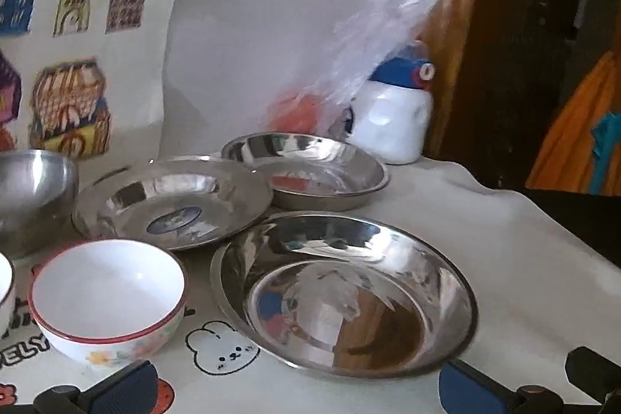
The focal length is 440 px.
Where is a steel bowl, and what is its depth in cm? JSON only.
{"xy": [340, 295], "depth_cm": 29.2}
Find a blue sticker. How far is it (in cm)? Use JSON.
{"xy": [184, 216], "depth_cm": 34.4}
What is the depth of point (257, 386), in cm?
22.2
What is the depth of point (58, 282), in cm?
21.6
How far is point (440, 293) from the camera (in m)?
0.279
